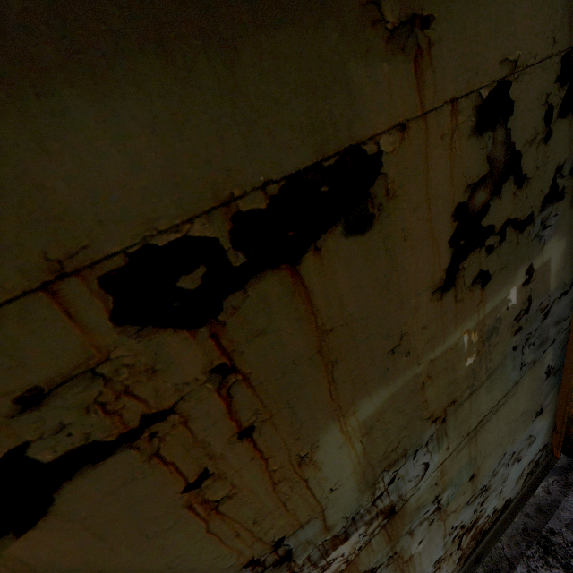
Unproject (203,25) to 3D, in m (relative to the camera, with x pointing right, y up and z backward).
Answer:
(-0.15, 0.46, -0.51)

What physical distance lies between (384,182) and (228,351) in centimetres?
63

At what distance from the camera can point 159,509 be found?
73 centimetres

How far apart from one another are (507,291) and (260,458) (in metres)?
1.32

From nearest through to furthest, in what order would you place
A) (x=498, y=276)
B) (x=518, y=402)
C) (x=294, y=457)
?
(x=294, y=457), (x=498, y=276), (x=518, y=402)

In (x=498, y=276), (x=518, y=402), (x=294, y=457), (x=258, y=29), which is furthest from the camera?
(x=518, y=402)

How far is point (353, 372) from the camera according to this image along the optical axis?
0.96 metres

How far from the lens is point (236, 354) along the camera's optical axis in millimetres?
722

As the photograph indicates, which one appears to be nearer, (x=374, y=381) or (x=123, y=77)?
(x=123, y=77)

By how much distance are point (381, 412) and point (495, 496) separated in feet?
6.29

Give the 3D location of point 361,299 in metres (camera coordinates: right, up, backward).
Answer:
(0.23, -0.04, -0.89)

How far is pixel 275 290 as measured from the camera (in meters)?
0.73

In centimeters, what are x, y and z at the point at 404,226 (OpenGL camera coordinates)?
(37, 19, -90)

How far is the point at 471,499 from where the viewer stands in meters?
1.89

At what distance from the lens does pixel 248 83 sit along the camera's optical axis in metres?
0.57

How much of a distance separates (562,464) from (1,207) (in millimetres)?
3985

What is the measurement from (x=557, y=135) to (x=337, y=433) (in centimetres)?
152

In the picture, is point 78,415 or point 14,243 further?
point 78,415

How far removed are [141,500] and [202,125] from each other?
2.84 feet

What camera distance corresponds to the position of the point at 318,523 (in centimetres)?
109

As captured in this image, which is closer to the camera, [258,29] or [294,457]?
[258,29]

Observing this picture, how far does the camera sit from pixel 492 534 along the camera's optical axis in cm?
232

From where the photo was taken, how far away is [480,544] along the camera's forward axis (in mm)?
2287
